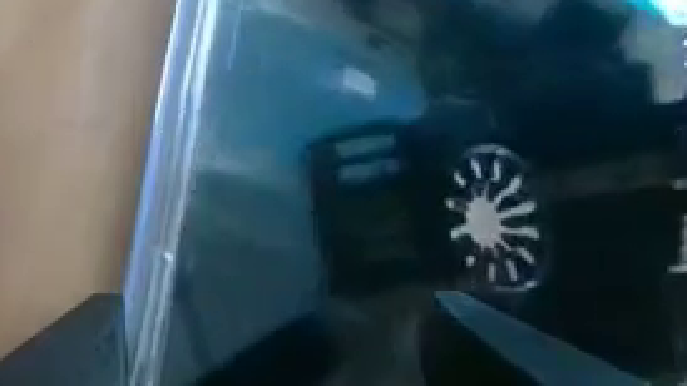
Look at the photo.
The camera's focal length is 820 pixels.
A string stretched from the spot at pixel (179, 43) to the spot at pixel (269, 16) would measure 20 mm.
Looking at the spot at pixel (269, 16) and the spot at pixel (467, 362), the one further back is the spot at pixel (269, 16).
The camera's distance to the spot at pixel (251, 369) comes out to 128 mm.
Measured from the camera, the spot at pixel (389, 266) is 152 mm away.
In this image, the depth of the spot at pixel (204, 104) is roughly 132 mm.
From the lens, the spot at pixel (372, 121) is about 154 mm away.
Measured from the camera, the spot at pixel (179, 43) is 133 mm away.
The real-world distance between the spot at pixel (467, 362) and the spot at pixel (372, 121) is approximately 68 mm.
